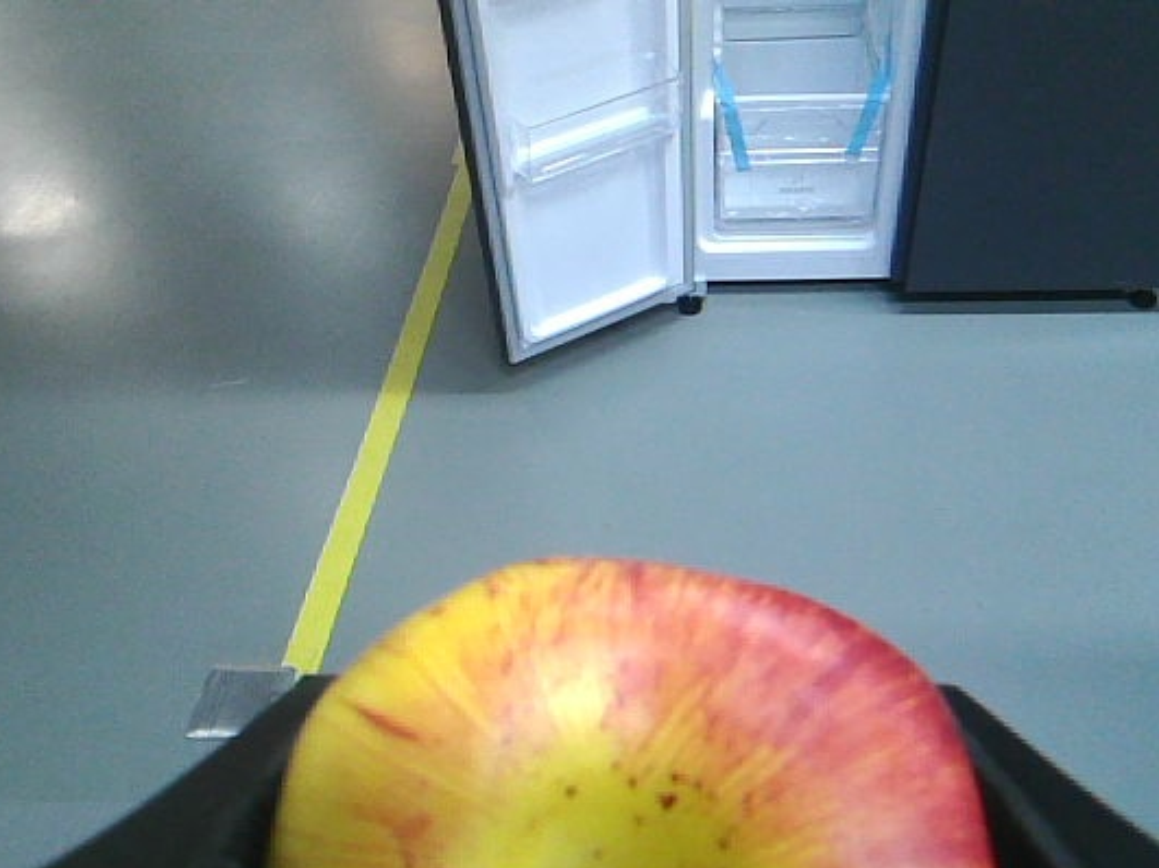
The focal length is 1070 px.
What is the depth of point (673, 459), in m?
1.745
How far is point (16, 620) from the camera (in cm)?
158.6
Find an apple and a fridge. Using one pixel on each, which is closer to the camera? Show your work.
Apple: pixel (620, 801), depth ≈ 8.8 cm
Fridge: pixel (664, 151), depth ≈ 175.8 cm
Comparison: 8.8 < 175.8
Closer to the camera: apple
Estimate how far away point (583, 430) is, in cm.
180.6
